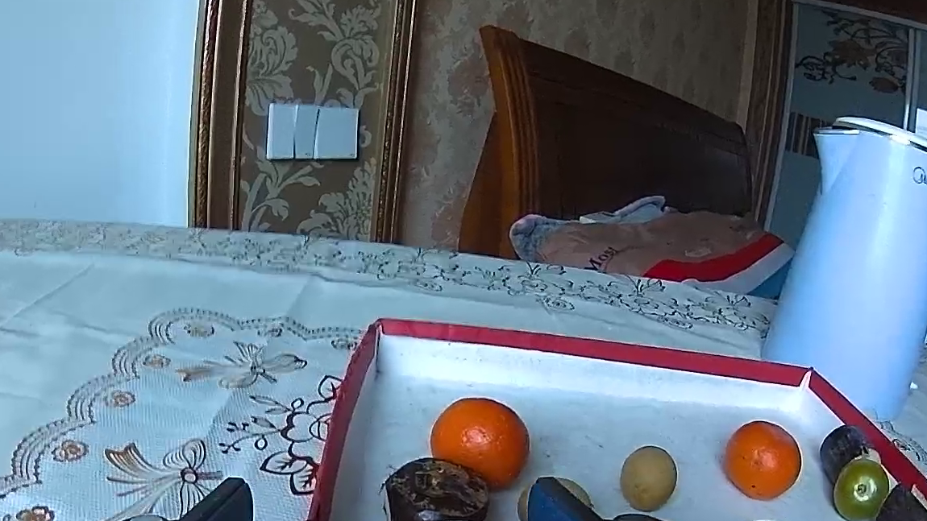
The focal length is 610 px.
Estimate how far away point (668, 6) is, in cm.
164.4
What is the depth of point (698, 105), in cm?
198.9
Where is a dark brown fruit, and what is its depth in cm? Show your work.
Pixel: (435, 500)
Edge pixels: (385, 493), (486, 513)
Apparent span = sqrt((486 - 385)^2 + (513 - 493)^2) = 103 px
Real span ≈ 3.9 cm
Distance = focal length * real span / apparent span = 610 * 3.9 / 103 = 23.1 cm
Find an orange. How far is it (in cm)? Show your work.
Pixel: (480, 435)
Edge pixels: (440, 415), (524, 461)
Apparent span = sqrt((524 - 440)^2 + (461 - 415)^2) = 96 px
Real span ≈ 4.1 cm
Distance = focal length * real span / apparent span = 610 * 4.1 / 96 = 26.1 cm
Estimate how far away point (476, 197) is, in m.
1.268
